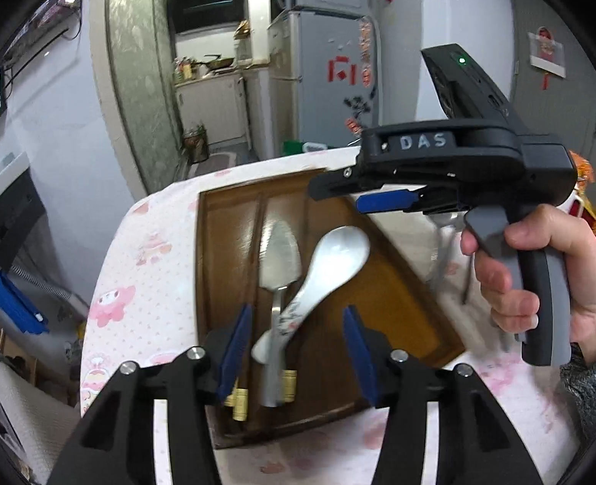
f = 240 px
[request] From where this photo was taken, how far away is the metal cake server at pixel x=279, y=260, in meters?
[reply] 0.211 m.
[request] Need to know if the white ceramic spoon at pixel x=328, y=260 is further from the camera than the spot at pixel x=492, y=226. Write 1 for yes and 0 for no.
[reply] 1
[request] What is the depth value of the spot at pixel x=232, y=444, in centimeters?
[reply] 9.2 cm.
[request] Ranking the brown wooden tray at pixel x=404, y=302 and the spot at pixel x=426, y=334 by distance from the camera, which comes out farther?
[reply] The brown wooden tray at pixel x=404, y=302.
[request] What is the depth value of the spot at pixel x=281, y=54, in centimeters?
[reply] 77.1 cm.
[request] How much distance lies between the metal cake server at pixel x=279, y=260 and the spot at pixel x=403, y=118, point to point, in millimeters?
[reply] 966 mm.
